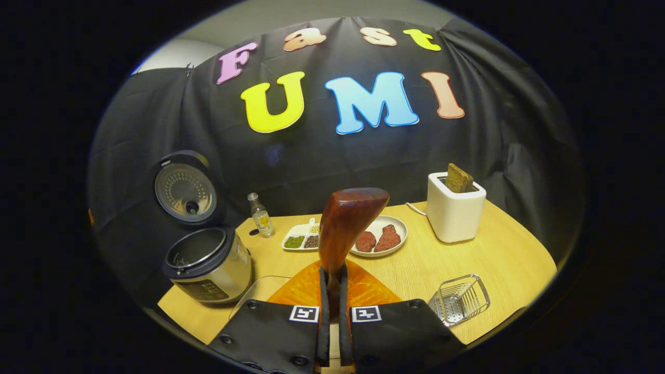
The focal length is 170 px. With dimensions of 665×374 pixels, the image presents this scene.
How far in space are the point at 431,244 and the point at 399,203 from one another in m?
0.347

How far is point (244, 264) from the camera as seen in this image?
12.50 inches

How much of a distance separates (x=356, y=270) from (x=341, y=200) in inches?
2.76

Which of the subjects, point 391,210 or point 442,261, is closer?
point 442,261

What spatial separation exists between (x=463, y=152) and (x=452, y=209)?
49.5 centimetres

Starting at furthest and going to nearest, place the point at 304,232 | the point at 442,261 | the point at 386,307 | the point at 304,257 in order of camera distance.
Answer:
the point at 304,232 → the point at 304,257 → the point at 442,261 → the point at 386,307

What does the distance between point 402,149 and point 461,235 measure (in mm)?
460

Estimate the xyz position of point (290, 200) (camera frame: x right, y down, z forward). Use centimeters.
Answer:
(-20.9, 5.2, 77.7)

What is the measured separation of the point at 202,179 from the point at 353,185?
0.578 m

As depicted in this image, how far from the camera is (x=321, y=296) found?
7.8 centimetres

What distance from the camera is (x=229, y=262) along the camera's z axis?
26.4cm

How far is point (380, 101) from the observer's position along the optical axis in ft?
1.945

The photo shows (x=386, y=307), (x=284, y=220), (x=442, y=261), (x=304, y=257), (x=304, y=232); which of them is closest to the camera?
(x=386, y=307)

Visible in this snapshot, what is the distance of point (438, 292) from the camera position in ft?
0.562

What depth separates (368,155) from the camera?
67.5 centimetres

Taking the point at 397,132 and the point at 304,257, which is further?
the point at 397,132

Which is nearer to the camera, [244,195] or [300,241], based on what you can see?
[300,241]

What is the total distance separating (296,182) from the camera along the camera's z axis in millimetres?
745

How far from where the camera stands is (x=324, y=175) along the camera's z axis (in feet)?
2.375

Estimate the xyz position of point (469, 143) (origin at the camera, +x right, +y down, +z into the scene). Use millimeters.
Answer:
(659, -259, 572)

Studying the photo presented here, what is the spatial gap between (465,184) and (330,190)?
54.7cm

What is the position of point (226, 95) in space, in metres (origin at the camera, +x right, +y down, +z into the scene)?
(-0.532, -0.534, 0.561)

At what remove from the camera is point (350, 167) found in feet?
2.295
